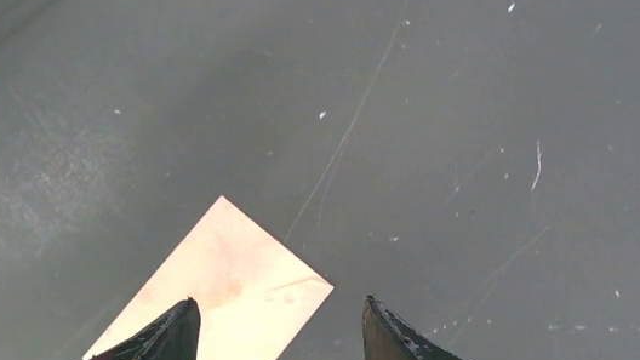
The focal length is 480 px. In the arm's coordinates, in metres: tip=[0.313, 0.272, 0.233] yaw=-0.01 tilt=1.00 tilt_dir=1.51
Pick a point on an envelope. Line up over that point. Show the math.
Envelope: pixel (257, 295)
Spot straight below the gripper: (264, 308)
Gap right in the image ~ -0.006 m
Gap up in the image ~ 0.011 m
Image right, in the arm's axes = (cos(yaw), sin(yaw)) = (cos(-0.01), sin(-0.01)) = (1.000, -0.010)
Image up, in the arm's axes = (-sin(yaw), cos(yaw)) = (0.010, 1.000)
Move = gap right * image right + gap up * image up = -0.006 * (1.000, -0.010) + 0.011 * (0.010, 1.000) = (-0.006, 0.011) m
Goal = tip + move = (0.313, 0.272) + (-0.006, 0.011) = (0.307, 0.283) m
Length of the move = sqrt((-0.006)**2 + 0.011**2) = 0.013 m
Lined up to begin with (within 0.02 m)? 0.013 < 0.02, so yes
